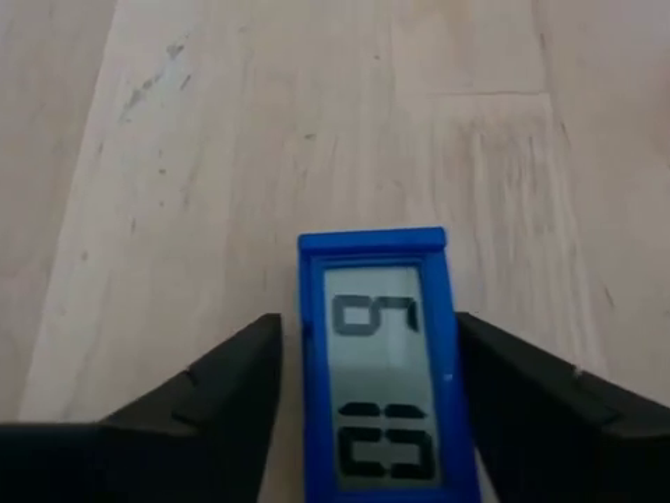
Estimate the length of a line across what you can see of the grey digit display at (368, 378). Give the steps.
Physical size ≈ 1.9 cm
Opposite edges: (330, 381), (429, 374)
Apparent size = √((429 − 330)² + (381 − 374)²) = 99 px
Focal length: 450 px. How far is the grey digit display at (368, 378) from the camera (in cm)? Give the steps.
Distance from the camera = focal length × physical size / apparent size = 450 × 1.9 / 99 = 8.6 cm
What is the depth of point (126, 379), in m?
0.107
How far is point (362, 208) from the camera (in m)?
0.120
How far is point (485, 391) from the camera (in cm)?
8.5
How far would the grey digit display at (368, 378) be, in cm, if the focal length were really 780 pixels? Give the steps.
Distance from the camera = focal length × physical size / apparent size = 780 × 1.9 / 99 = 15.0 cm
